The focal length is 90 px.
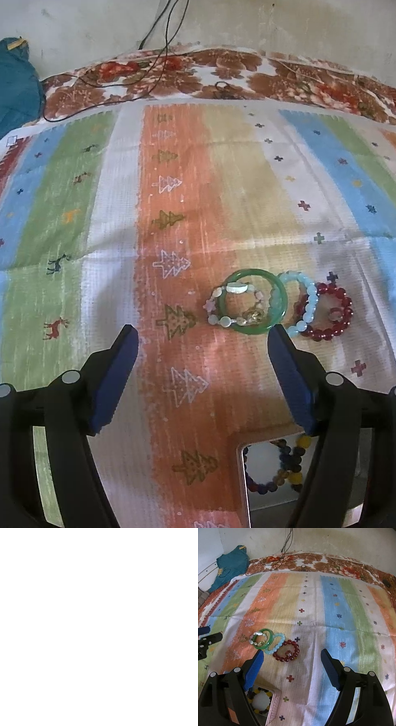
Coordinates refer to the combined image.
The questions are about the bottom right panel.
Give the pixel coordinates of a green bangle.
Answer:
(271, 639)

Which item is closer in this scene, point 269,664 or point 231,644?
point 269,664

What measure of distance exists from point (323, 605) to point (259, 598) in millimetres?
290

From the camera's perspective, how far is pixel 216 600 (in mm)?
456

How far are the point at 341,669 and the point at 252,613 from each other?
0.37m

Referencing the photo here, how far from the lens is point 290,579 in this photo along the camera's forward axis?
48.5cm

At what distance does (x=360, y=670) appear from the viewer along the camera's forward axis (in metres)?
0.21

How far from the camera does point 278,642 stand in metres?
0.28

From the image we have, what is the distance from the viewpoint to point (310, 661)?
236 millimetres

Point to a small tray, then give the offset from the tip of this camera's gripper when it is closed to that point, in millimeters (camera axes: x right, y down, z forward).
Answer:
(272, 706), offset (-43, 115, -3)

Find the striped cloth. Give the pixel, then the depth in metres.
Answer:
[339,604], 0.358 metres

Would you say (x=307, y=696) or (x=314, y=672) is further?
(x=314, y=672)

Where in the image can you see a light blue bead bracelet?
(279, 644)

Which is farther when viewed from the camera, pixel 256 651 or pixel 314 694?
pixel 256 651

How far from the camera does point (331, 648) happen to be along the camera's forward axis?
0.25 m

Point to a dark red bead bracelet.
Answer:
(294, 654)

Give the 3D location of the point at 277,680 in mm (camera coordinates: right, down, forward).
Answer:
(-51, 141, 213)

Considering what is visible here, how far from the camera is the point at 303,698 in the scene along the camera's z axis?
0.577 feet

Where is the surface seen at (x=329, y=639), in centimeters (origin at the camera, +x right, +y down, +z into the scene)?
(9.8, 3.9, 27.0)

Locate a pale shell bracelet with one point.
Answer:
(254, 637)

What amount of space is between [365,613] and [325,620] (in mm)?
208

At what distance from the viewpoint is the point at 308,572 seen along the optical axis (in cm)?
54.6

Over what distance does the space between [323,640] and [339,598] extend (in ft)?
0.77
